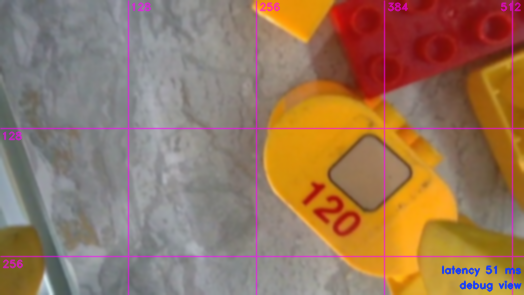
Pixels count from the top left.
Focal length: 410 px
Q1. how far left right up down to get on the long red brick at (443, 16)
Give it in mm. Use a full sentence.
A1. The end effector points straight at the long red brick at (443, 16) after shifting 63 millimeters right and 41 millimeters up.

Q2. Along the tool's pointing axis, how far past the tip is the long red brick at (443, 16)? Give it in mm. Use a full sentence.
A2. The along-axis distance from the fingertips to the long red brick at (443, 16) works out to 46 millimeters.

